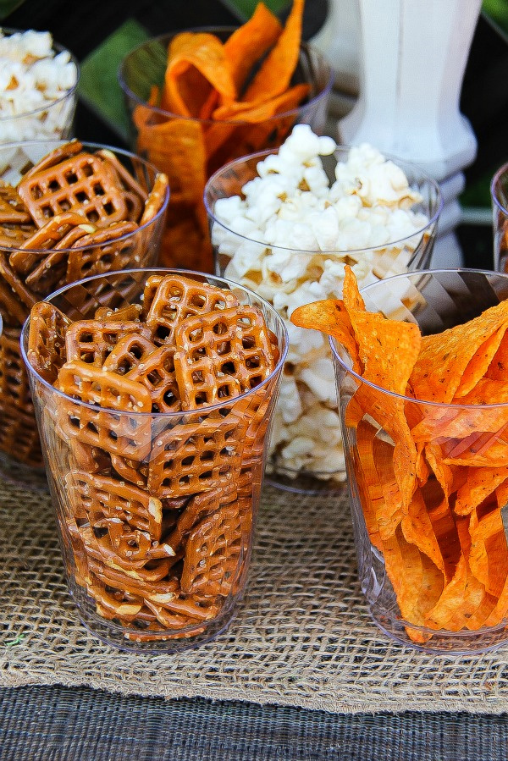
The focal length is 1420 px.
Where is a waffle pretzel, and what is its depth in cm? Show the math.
Pixel: (74, 191)
Edges: (18, 189), (121, 193)
Apparent size = √((121 - 18)² + (193 - 189)²) = 103 px
Physical size ≈ 3.4 cm
Depth = focal length × physical size / apparent size = 1420 × 3.4 / 103 = 46.9 cm
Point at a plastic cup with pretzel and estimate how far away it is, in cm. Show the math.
Pixel: (153, 445)
Edges: (153, 272), (157, 648)
Apparent size = √((157 - 153)² + (648 - 272)²) = 376 px
Physical size ≈ 11.0 cm
Depth = focal length × physical size / apparent size = 1420 × 11.0 / 376 = 41.5 cm
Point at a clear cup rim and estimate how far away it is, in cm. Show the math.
Pixel: (157, 414)
Edges: (22, 350), (289, 340)
Apparent size = √((289 - 22)² + (350 - 340)²) = 267 px
Physical size ≈ 7.7 cm
Depth = focal length × physical size / apparent size = 1420 × 7.7 / 267 = 41.0 cm
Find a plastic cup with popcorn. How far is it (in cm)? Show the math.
Pixel: (306, 264)
Edges: (296, 488), (327, 137)
Apparent size = √((327 - 296)² + (488 - 137)²) = 352 px
Physical size ≈ 11.9 cm
Depth = focal length × physical size / apparent size = 1420 × 11.9 / 352 = 48.0 cm
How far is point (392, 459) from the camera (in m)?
0.41
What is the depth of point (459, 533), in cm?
41.6
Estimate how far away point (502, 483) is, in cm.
41.2
